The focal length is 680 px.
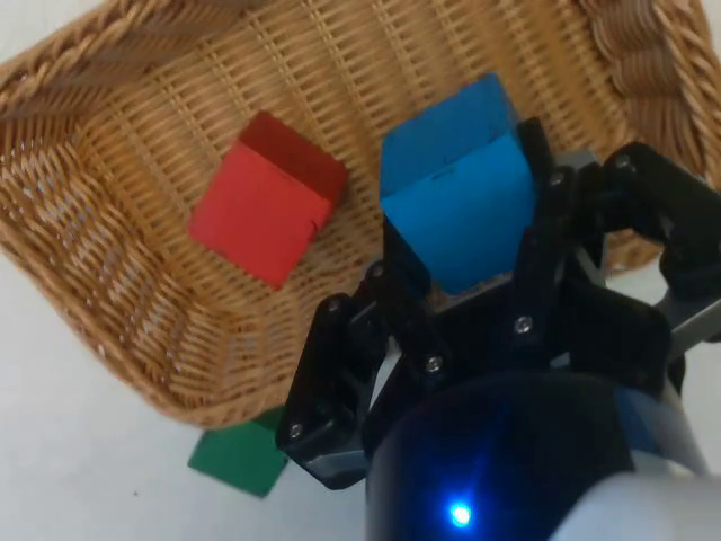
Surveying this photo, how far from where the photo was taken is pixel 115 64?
11.75 inches

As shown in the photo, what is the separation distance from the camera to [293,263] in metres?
0.294

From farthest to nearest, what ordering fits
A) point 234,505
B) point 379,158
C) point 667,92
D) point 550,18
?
point 234,505, point 379,158, point 550,18, point 667,92

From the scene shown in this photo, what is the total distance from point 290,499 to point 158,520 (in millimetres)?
98

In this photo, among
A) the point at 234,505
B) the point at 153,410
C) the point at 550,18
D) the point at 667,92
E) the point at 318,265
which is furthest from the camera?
the point at 234,505

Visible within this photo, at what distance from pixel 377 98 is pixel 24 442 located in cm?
32.9

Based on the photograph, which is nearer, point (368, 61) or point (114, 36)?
point (114, 36)

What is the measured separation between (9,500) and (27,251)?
0.850ft

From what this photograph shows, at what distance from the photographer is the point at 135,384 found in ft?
1.120

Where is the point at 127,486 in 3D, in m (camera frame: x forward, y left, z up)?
(0.465, 0.158, -0.137)

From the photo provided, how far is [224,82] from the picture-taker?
31.7 centimetres

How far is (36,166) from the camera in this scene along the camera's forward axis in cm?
32.2

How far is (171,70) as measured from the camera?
1.038ft

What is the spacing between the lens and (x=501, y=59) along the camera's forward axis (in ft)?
0.986

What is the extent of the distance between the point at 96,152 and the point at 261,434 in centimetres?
16.7

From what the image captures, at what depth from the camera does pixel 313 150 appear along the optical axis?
0.316 m

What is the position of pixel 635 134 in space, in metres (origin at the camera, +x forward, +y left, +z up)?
(0.306, -0.121, 0.066)

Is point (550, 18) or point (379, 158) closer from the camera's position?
point (550, 18)

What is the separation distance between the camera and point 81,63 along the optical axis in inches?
11.18

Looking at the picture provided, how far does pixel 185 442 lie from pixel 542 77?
12.01 inches

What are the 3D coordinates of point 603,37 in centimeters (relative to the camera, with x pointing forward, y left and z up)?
(28.9, -10.0, 10.2)

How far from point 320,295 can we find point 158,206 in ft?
0.307

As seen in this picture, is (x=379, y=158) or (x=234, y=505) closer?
(x=379, y=158)
